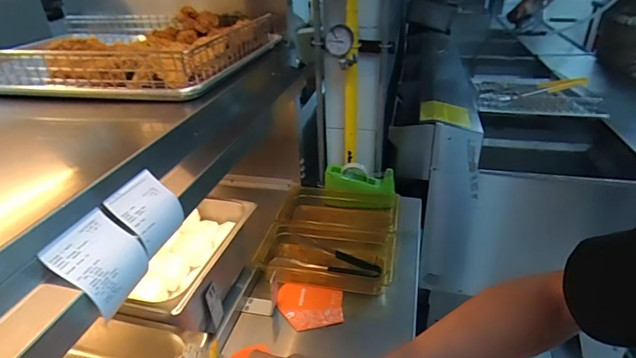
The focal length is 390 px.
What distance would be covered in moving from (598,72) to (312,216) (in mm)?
1940

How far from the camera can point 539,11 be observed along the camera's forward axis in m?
2.357

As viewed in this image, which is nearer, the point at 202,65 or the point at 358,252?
the point at 202,65

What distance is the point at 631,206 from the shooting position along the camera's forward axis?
1138 mm

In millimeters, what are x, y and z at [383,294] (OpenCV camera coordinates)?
(144, 251, 852)

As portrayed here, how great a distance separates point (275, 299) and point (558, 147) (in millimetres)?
1398

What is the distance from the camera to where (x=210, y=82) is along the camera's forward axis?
2.129 feet

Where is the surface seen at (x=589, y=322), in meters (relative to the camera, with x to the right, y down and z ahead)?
(0.233, 0.123, 0.336)

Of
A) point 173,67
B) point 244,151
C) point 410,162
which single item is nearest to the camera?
point 173,67

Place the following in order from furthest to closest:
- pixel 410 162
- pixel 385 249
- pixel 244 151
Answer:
pixel 410 162
pixel 244 151
pixel 385 249

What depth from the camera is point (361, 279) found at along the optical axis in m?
0.838

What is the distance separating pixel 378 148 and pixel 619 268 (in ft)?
3.241

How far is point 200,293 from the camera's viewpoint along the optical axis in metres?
0.700

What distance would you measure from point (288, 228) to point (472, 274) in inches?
31.01

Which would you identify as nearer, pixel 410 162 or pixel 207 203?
pixel 207 203

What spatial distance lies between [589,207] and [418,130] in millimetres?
581

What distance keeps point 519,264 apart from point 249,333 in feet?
3.321

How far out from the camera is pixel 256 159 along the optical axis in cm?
113.9

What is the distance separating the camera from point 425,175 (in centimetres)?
123.1

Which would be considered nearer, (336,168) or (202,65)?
(202,65)

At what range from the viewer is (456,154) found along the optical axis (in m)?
1.182

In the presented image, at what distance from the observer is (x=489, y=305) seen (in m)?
0.412

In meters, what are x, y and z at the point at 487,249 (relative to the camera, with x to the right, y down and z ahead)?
(0.589, 0.246, 1.357)
